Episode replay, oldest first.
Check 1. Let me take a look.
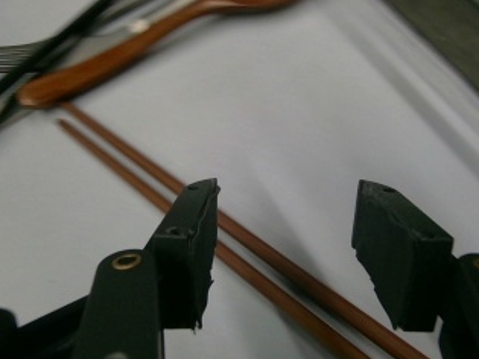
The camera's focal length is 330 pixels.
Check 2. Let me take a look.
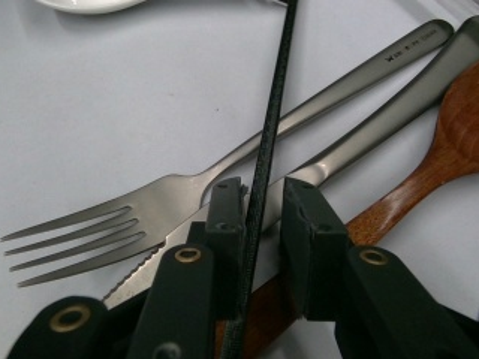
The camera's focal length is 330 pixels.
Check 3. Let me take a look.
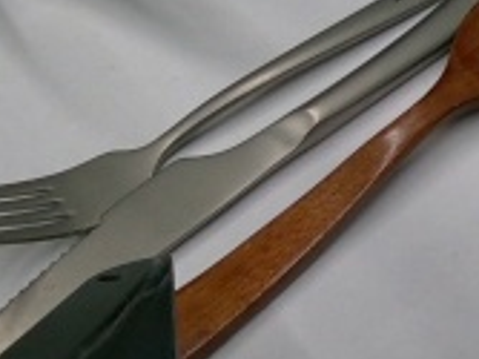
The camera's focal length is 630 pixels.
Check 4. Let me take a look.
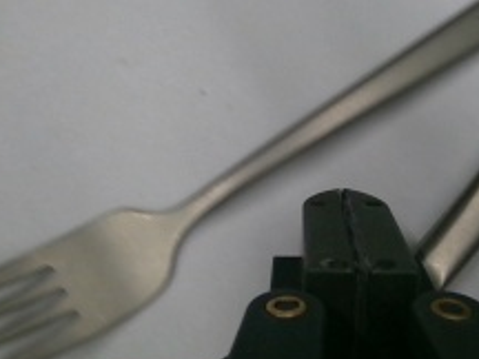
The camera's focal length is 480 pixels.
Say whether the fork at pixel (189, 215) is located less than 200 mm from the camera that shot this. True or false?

True.

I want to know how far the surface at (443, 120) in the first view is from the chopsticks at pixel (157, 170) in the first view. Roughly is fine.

The distance is about 136 mm.

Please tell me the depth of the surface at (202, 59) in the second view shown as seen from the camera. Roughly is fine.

The depth is 148 mm.

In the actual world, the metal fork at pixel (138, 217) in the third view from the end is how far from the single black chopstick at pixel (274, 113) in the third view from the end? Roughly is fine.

66 mm

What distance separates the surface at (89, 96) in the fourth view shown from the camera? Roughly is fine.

Somewhere near 125 mm.

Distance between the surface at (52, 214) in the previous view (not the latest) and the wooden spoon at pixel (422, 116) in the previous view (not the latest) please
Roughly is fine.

~96 mm

